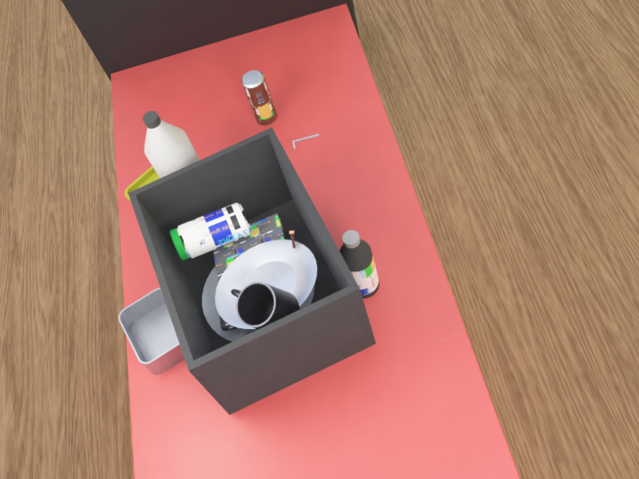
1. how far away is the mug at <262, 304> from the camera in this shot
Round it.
4 ft or so.
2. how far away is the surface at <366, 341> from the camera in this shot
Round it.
4 ft or so.
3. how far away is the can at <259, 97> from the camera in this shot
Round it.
5 ft or so.
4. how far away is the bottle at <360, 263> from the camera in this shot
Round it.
4 ft or so.
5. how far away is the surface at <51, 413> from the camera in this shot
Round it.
8 ft or so.
